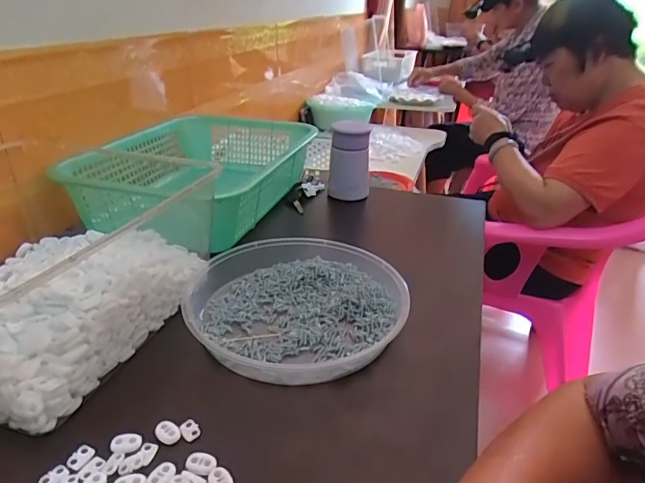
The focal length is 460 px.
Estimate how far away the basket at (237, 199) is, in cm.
74.7
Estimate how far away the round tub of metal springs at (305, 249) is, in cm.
50.5
